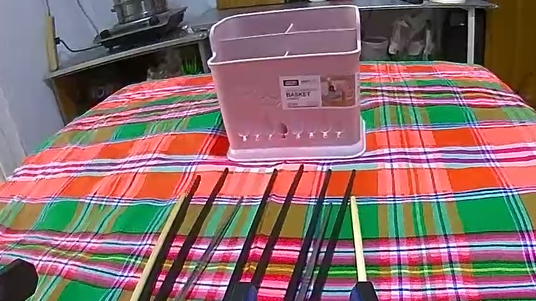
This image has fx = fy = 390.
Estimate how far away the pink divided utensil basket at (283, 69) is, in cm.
38.2
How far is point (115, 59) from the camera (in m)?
1.33
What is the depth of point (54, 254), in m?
0.30
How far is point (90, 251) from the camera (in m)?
0.31
